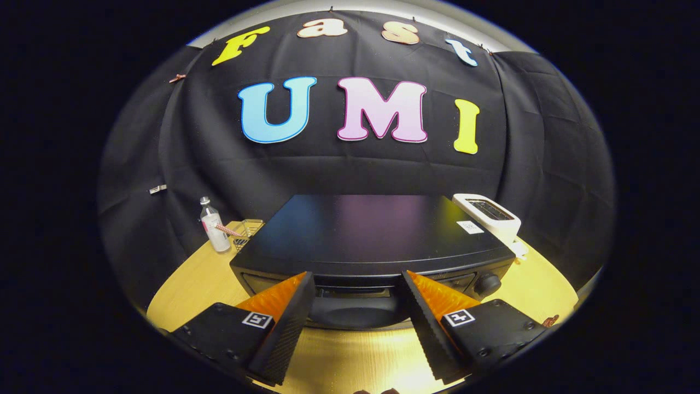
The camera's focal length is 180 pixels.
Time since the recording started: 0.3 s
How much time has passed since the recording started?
0.3 seconds have passed since the recording started.

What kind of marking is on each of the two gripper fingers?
Each finger has a square black-and-white marker on it.

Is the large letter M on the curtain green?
No, it's pink.

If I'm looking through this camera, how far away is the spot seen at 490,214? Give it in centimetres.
33.1 cm

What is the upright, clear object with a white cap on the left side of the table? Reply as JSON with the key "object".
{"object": "bottle"}

